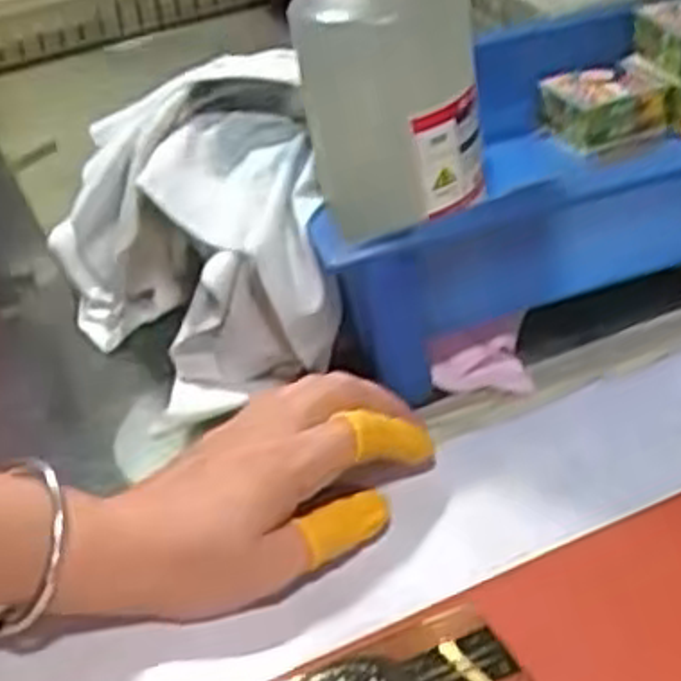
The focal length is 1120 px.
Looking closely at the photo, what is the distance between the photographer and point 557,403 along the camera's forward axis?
49.2cm

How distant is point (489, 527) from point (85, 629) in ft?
0.520

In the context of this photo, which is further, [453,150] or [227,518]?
[453,150]

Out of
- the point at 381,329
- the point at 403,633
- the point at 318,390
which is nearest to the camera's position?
the point at 403,633

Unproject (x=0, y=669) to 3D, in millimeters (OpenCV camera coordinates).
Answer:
(-124, 120, 412)

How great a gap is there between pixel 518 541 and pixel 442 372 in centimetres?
10.4

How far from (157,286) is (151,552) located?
22.8cm

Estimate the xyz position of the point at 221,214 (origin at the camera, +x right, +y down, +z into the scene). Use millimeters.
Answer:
(-55, -59, 538)

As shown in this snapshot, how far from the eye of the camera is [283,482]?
408 mm

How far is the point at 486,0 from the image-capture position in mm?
845

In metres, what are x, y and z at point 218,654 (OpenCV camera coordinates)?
(-0.044, 0.114, 0.403)

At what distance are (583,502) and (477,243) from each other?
11.6 centimetres

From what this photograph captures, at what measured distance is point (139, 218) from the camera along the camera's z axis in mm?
555

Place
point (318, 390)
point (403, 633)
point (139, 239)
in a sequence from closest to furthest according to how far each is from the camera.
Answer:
point (403, 633) → point (318, 390) → point (139, 239)

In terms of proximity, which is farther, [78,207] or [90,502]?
[78,207]

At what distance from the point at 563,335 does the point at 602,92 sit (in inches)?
6.68

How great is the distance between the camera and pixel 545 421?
1.583 feet

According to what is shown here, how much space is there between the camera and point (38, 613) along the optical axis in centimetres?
39.6

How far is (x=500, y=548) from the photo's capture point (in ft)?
1.426

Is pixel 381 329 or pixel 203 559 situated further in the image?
pixel 381 329

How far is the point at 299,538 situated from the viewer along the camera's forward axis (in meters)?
0.415

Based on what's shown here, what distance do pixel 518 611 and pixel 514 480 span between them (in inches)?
2.66

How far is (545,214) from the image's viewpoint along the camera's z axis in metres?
0.473
